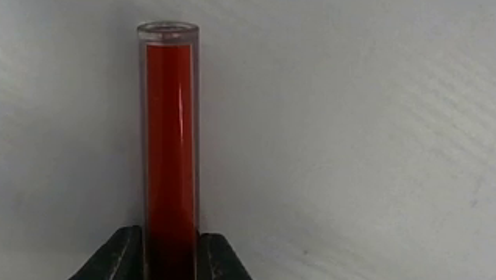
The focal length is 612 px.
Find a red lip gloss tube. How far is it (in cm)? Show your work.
Location: (167, 157)
Edge pixels: (143, 227), (195, 227)
Size in the image = 195 - 143 = 52 px
Actual size: about 1.1 cm
Distance = focal length * actual size / size in the image = 612 * 1.1 / 52 = 12.9 cm
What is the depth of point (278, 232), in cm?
15.5
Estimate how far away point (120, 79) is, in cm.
13.4
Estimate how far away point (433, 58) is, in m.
0.145
